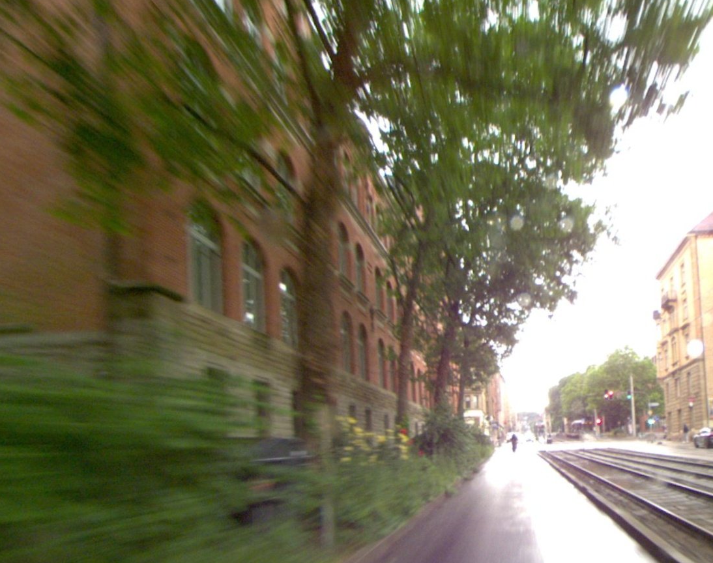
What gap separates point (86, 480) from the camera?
4567 millimetres

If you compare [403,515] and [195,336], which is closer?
[403,515]

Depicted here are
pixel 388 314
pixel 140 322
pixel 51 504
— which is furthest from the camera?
pixel 388 314

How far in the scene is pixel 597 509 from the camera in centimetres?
932

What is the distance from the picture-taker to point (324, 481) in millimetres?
9779

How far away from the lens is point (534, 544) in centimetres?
781

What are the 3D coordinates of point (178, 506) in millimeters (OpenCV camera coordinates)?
(-1432, 1852, 5173)

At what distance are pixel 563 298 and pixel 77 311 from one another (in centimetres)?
2969

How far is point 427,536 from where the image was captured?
30.6 ft

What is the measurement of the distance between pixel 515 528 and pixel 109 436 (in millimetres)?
7495

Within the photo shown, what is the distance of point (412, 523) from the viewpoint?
9724 millimetres

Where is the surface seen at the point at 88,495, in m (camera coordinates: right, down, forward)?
(-1.76, 1.47, 4.44)

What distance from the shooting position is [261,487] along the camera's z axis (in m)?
5.46

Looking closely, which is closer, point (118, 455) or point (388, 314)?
point (118, 455)

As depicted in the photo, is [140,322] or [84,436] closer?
[84,436]

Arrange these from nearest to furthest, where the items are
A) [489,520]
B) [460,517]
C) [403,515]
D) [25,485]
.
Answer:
[25,485]
[403,515]
[489,520]
[460,517]

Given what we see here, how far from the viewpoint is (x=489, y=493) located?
599 inches

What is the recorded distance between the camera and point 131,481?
4845 millimetres

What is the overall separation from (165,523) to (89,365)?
1025 centimetres

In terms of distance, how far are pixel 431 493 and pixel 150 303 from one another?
7187 millimetres

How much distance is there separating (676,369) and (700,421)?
10.1 m

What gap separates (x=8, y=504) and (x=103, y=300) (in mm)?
11434

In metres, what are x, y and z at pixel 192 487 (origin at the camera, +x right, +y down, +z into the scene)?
(-1.38, 1.78, 5.45)
